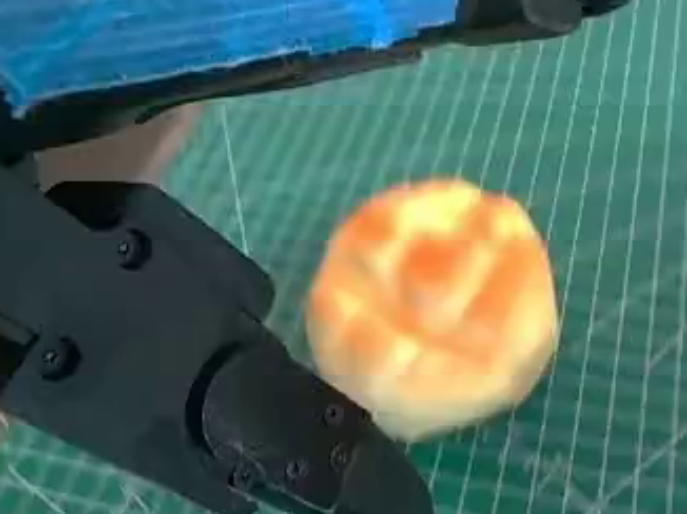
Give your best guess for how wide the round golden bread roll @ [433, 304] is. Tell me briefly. Edge to edge, the round golden bread roll @ [433, 304] spans 7.2 centimetres.
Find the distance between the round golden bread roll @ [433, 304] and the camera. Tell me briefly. The round golden bread roll @ [433, 304] appears at a camera distance of 23.0 centimetres.
